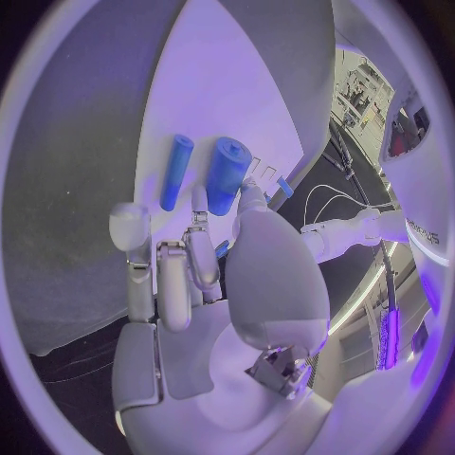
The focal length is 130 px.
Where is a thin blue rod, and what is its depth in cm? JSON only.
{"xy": [176, 171], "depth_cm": 8.1}
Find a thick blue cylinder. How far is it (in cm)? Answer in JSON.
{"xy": [227, 172], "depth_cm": 10.1}
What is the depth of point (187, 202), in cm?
13.6
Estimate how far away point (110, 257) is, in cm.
11.0
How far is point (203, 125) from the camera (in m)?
0.08
